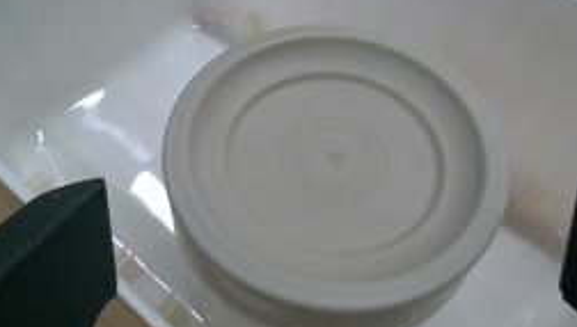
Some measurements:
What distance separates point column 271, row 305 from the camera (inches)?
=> About 3.9 inches.
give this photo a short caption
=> round off-white object in a glossy white container
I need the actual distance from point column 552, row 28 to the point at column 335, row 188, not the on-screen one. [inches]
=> About 3.8 inches.
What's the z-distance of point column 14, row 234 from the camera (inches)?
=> About 2.8 inches.
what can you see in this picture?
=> a round, pale grey-white object with raised rings and a faint circular stamp sits in a shiny white tray or bin, with dark gripper fingers at the edges.
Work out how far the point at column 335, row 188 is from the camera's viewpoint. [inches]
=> About 4.6 inches.
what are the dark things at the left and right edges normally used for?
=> they look like gripper fingers, which are used for grasping and holding things.
